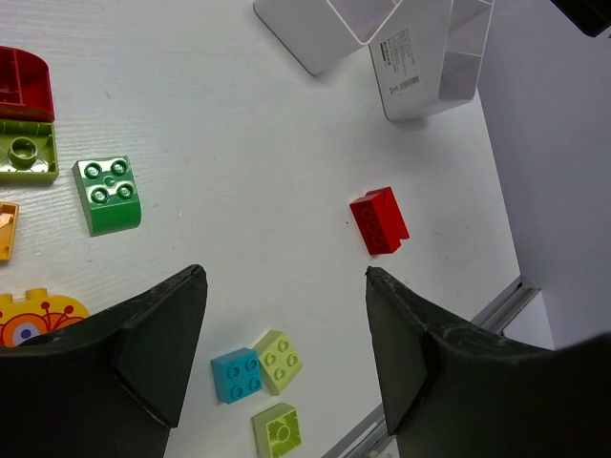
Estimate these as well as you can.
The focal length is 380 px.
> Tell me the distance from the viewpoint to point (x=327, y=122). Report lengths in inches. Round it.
16in.
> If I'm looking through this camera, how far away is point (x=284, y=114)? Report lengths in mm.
367mm.
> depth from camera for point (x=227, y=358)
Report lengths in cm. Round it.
29cm.
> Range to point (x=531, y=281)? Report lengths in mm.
727mm.
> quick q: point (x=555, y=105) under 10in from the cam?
No.
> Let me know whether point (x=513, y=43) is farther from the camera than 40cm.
Yes.
